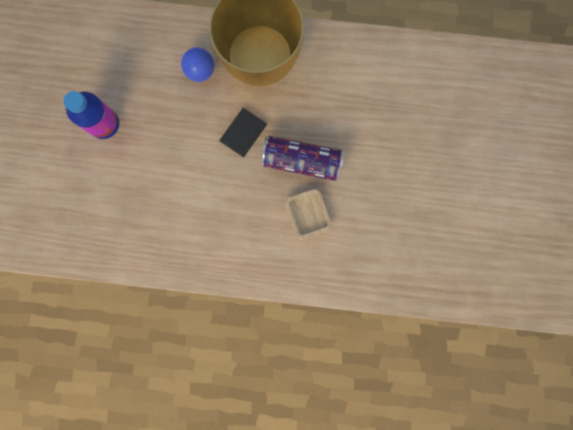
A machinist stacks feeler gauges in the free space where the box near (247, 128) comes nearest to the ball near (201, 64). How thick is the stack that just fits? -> 7.6 centimeters
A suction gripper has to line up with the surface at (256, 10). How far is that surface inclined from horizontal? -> 77 degrees
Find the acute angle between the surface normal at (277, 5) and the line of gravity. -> 84 degrees
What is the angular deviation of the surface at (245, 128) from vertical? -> 90 degrees
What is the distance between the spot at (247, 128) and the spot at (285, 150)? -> 9.1 centimeters
